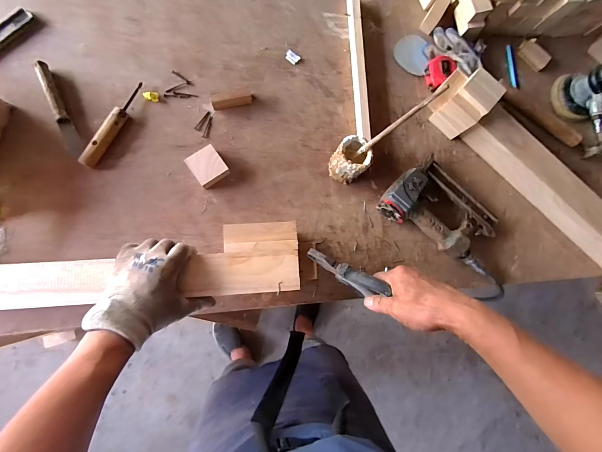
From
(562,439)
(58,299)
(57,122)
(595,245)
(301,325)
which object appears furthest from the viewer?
(301,325)

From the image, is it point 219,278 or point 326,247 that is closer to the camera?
point 219,278

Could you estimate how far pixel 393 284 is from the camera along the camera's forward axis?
1.330 feet

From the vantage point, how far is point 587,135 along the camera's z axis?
0.651 meters

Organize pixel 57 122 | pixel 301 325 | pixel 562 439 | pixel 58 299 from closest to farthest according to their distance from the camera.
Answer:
pixel 562 439 → pixel 58 299 → pixel 57 122 → pixel 301 325

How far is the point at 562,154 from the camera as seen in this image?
27.30 inches

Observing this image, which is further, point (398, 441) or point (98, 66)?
point (398, 441)

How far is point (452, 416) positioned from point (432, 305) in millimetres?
1258

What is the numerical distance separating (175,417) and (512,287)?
152.8 cm

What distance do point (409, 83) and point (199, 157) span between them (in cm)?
48.5

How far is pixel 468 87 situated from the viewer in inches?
22.18

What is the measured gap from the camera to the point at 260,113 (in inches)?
23.75

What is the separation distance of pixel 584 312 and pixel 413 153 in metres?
1.212

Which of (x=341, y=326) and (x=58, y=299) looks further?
(x=341, y=326)

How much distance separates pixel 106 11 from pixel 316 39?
16.57 inches

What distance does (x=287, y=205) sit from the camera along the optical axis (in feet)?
1.945

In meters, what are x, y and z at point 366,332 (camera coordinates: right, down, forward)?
(0.287, 0.469, 1.289)

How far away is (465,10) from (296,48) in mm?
362

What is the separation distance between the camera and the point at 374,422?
55.1cm

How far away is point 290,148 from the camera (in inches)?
23.95

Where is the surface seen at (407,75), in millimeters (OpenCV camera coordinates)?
(237, -335, 655)

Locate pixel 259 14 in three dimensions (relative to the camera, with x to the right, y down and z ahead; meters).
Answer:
(-0.087, -0.446, 0.618)

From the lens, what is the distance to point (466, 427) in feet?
4.100
